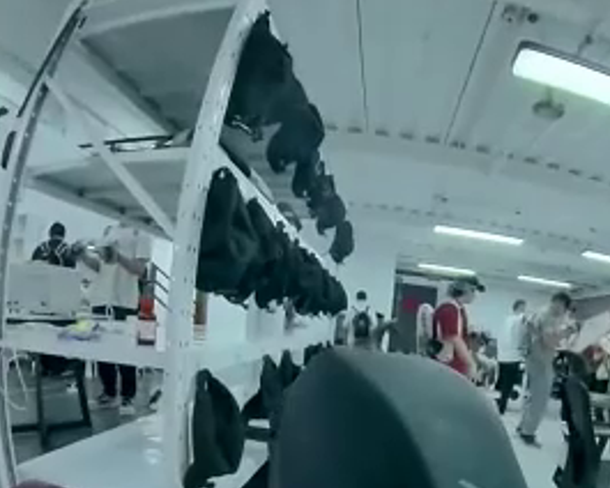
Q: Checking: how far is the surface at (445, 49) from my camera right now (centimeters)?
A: 207 cm
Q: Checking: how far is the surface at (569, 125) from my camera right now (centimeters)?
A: 226 cm
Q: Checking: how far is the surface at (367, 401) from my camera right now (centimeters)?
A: 9 cm
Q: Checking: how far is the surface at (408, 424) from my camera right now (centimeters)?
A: 8 cm
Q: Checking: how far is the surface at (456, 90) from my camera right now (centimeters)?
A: 241 cm
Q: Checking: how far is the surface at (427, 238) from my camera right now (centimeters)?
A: 466 cm
